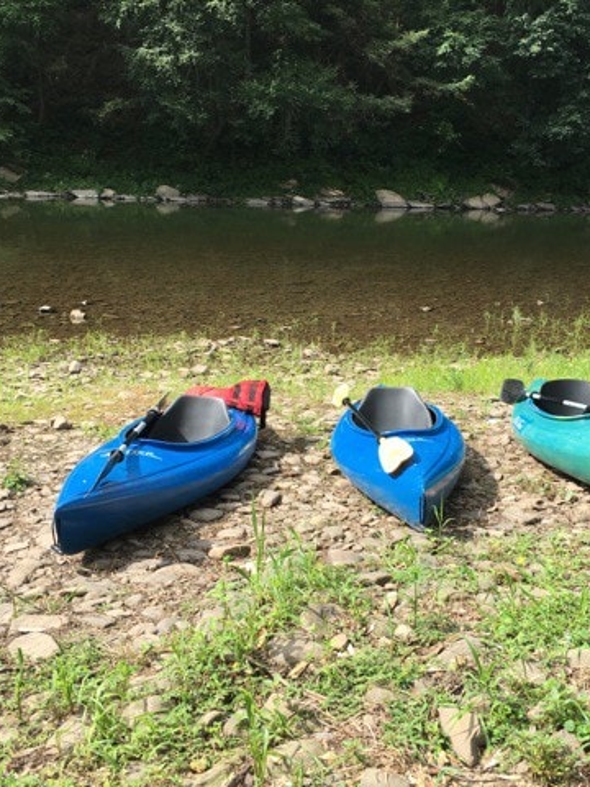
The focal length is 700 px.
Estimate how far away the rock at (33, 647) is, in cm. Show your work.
Opposite edges: (9, 653), (56, 641)
True span ≈ 26.8 cm
Span in pixels = √((56 - 9)² + (653 - 641)²) = 49 px
Depth = focal length · true span / span in pixels = 700 · 26.8 / 49 = 382.9 cm
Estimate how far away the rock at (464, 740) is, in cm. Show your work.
Opposite edges: (451, 706), (471, 766)
True span ≈ 29.2 cm
Span in pixels = √((471 - 451)² + (766 - 706)²) = 63 px
Depth = focal length · true span / span in pixels = 700 · 29.2 / 63 = 324.4 cm
